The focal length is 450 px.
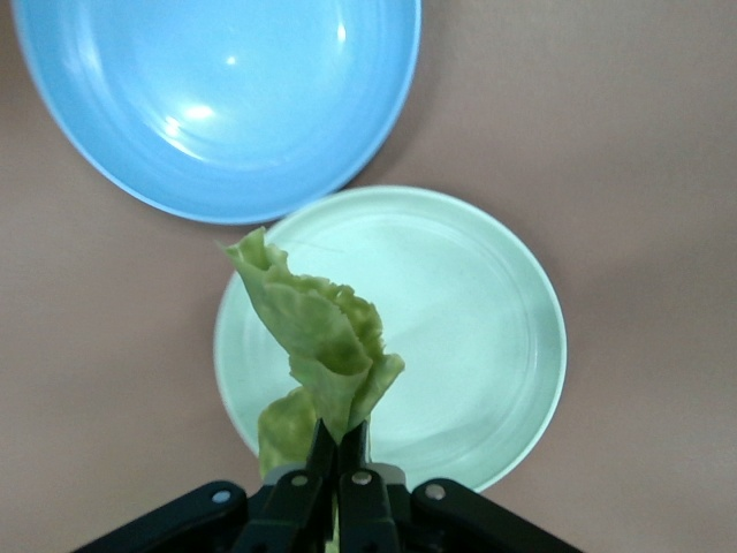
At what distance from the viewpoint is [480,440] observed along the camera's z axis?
0.273 metres

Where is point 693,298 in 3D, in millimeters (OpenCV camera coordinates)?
(198, 13, 271)

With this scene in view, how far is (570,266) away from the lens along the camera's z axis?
27.2cm

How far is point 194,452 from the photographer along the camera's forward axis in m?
0.314

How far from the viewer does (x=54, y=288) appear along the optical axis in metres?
0.292

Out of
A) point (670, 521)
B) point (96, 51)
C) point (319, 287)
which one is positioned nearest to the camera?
point (319, 287)

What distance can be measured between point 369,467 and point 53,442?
309 millimetres

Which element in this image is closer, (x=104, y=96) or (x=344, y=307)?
(x=344, y=307)

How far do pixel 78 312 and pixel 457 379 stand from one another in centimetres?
25.2

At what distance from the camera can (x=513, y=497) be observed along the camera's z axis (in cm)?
31.2

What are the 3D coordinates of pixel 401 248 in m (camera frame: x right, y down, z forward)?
(0.017, -0.017, 0.254)

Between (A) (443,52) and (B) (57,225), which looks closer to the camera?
(A) (443,52)

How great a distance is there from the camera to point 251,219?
0.817 ft

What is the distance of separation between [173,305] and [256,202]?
96mm

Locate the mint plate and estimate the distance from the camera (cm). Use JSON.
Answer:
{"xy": [485, 334], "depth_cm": 26.7}

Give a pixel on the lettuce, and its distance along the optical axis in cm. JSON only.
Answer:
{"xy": [323, 340], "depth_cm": 13.8}

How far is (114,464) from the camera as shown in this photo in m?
0.322

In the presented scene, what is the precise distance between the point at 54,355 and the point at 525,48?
0.357m

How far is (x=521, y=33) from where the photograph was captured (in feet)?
0.792
